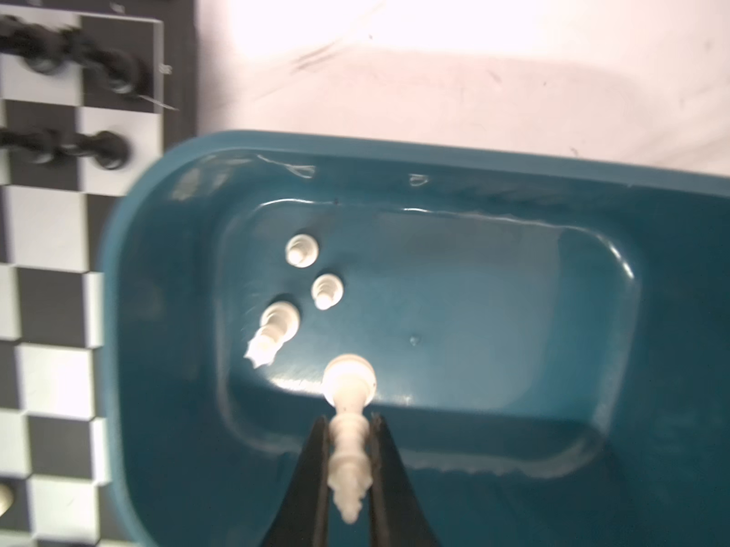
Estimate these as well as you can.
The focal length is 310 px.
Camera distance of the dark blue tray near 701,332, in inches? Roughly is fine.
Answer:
Maybe 6 in.
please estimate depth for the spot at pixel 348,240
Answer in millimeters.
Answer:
It's roughly 159 mm from the lens.
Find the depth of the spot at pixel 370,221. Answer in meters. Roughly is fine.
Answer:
I'd say 0.16 m.
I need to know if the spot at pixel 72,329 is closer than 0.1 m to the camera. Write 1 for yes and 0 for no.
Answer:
0
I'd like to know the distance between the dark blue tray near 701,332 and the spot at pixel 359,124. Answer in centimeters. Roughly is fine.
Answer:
About 17 cm, straight-line.
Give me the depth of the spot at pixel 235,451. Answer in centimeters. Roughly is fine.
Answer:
Close to 16 cm.
